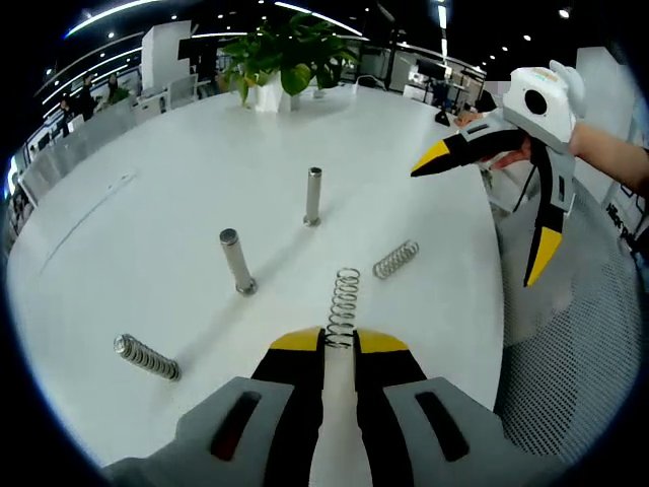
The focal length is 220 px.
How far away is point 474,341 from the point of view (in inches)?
5.50

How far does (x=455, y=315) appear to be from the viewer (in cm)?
15.8

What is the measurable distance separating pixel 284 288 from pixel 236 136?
14.22 inches

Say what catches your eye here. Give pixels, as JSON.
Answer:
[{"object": "spring", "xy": [345, 296]}]

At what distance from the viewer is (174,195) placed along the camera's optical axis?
0.227 m

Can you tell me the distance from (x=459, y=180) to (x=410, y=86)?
514.0 cm

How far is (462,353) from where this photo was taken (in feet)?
0.434

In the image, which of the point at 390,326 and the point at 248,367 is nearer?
the point at 248,367

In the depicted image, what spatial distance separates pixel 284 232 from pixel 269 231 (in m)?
0.015

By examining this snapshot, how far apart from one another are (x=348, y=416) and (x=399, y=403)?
0.264ft

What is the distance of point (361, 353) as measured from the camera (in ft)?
0.281

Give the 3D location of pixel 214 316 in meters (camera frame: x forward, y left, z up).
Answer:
(0.136, 0.088, -0.058)

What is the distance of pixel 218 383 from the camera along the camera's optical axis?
102mm

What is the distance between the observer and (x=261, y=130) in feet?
1.318

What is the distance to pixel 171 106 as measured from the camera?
72.23 inches

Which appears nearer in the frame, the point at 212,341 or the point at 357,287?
the point at 212,341

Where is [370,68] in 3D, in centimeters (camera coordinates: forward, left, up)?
(409.3, -95.2, 424.9)

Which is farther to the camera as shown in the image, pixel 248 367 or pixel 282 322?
pixel 282 322
